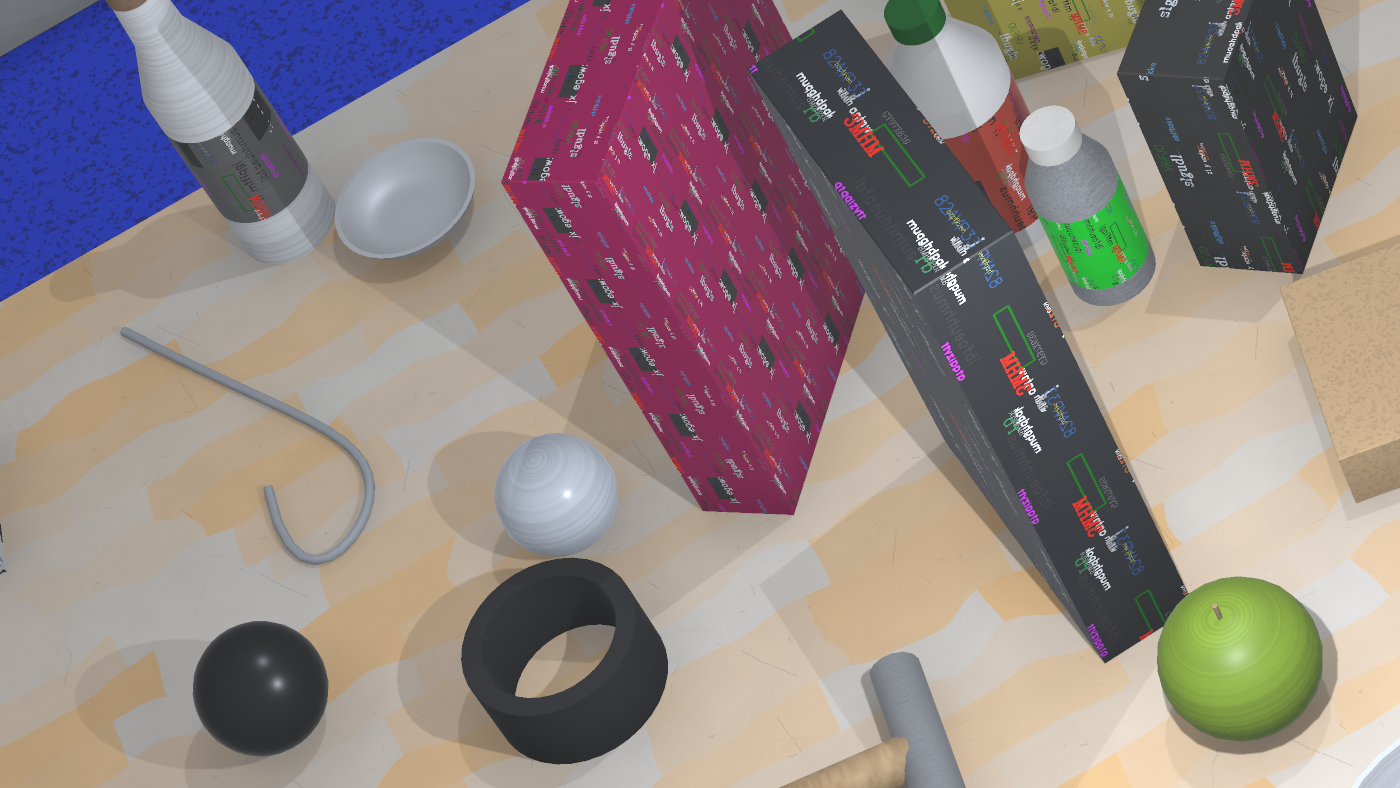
open gripper how much for the ball at (556, 495), in cm? Roughly is fine. Leave out the unit.

7

Tell me the width of the bottle at (1085, 209) in the real world. In cm, please. Roughly is fine. Leave out the unit.

5

